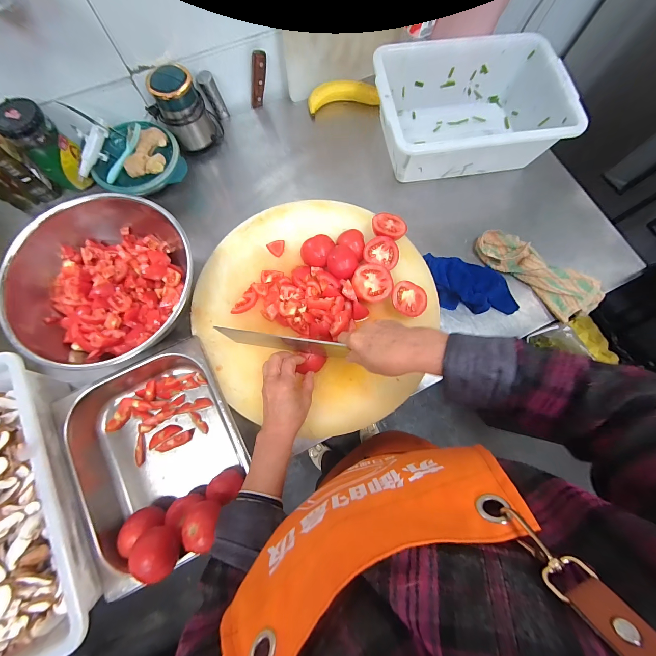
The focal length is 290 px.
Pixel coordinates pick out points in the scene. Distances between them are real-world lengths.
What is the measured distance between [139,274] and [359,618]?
0.600 m

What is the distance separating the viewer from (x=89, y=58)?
529 millimetres

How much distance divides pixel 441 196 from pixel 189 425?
73.5 centimetres

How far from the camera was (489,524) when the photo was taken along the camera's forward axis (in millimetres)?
193

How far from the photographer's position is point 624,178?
1.048 metres

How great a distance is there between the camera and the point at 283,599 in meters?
0.204

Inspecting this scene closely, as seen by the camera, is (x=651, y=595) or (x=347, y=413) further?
(x=347, y=413)

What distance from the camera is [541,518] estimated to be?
0.622 feet

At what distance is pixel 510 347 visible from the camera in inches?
11.67

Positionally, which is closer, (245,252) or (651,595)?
(651,595)

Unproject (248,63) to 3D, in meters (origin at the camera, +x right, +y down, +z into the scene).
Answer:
(-0.181, -0.604, 0.655)

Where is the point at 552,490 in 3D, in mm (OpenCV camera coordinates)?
(152, 110, 195)

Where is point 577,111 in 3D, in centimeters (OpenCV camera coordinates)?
(50.8, -43.9, 58.3)

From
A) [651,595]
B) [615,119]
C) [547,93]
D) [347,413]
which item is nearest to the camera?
[651,595]

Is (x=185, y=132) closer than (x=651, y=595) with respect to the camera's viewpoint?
No

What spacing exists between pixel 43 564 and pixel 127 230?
1.814 feet

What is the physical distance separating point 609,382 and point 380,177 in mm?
618

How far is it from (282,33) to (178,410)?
32.07 inches

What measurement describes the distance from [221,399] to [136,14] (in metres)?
0.711

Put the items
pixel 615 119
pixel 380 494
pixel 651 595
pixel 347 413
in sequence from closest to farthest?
pixel 651 595 → pixel 380 494 → pixel 347 413 → pixel 615 119

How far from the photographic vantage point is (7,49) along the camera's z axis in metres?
0.472

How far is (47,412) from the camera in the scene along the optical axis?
1.547 ft

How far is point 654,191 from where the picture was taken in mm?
1036
